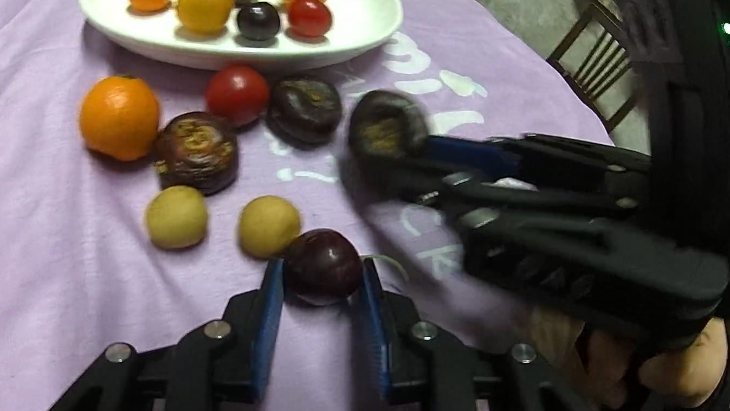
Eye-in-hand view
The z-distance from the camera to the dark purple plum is 107 mm.
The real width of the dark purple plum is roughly 27 mm.
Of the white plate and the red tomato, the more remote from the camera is the white plate.
